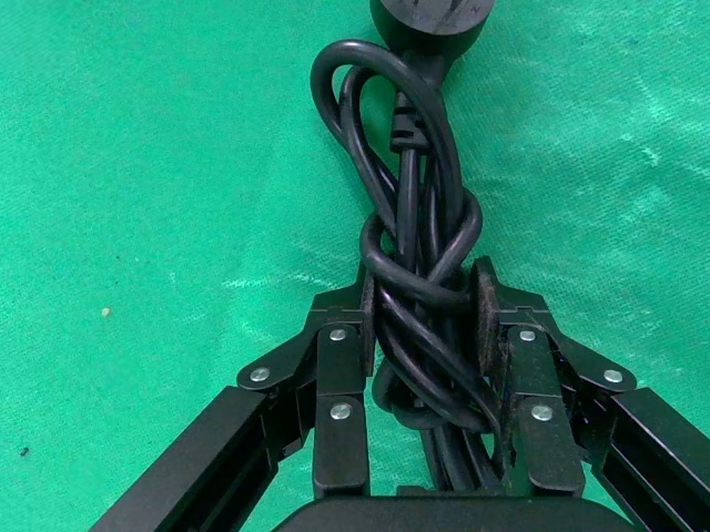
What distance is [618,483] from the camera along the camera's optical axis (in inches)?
3.86

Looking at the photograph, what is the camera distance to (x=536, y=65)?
14.8cm

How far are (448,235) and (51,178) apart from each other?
0.132 meters

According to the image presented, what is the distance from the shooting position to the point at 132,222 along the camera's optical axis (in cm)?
16.6

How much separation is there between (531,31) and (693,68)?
51 mm

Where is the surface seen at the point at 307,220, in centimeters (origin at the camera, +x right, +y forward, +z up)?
(-1.5, 15.8, 1.5)

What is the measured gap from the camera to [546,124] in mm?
150

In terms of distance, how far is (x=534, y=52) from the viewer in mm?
148

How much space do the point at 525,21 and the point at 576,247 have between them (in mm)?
74

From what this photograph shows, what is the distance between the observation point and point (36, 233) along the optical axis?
0.567 ft

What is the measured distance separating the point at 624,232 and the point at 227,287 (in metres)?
0.132

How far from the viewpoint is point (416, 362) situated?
0.137 metres

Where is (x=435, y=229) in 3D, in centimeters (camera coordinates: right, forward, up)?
(2.4, 14.2, 1.1)

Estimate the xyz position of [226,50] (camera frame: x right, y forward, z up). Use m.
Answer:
(-0.039, 0.153, 0.066)

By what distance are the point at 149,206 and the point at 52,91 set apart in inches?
1.87

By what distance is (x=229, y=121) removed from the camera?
0.156m

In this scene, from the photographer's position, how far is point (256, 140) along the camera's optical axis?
15.6 centimetres
